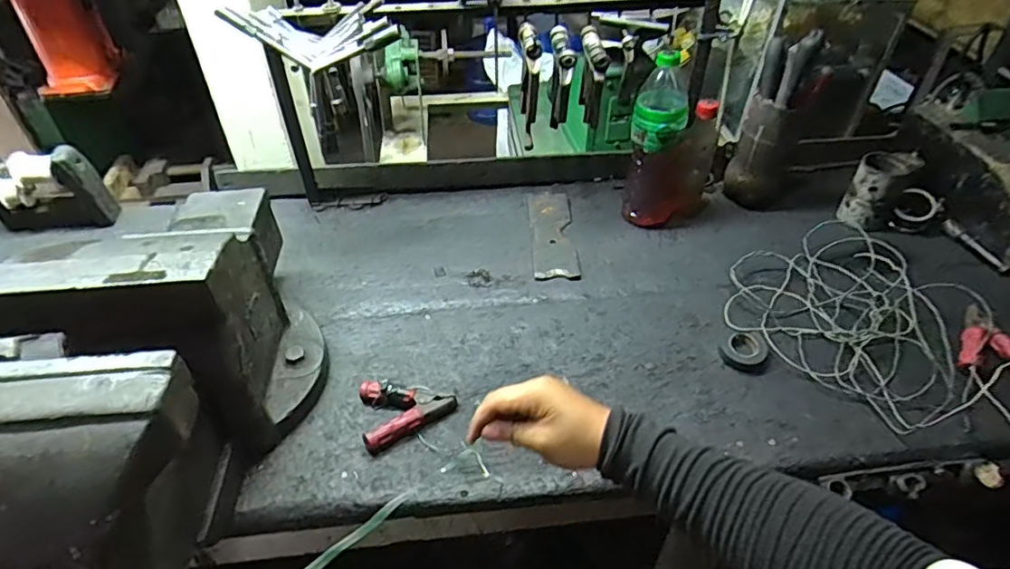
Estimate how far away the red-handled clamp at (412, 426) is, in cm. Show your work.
Edge pixels: (365, 447), (455, 397)
Real size ≈ 12.2 cm
Size in pixels = √((455 - 365)² + (447 - 397)²) = 103 px
Focal length ≈ 580 px
Distance from the camera = focal length × real size / size in pixels = 580 × 12.2 / 103 = 68.7 cm
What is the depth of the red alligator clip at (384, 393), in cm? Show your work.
Edge pixels: (358, 392), (415, 397)
Real size ≈ 7.0 cm
Size in pixels = √((415 - 358)² + (397 - 392)²) = 57 px
Distance from the camera = focal length × real size / size in pixels = 580 × 7.0 / 57 = 71.2 cm
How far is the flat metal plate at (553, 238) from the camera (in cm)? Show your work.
Edge pixels: (550, 192), (557, 278)
Real size ≈ 14.0 cm
Size in pixels = √((557 - 550)² + (278 - 192)²) = 86 px
Distance from the camera = focal length × real size / size in pixels = 580 × 14.0 / 86 = 94.4 cm
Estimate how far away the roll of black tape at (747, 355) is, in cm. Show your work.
Edge pixels: (718, 352), (769, 352)
Real size ≈ 6.6 cm
Size in pixels = 769 - 718 = 51 px
Distance from the camera = focal length × real size / size in pixels = 580 × 6.6 / 51 = 75.1 cm
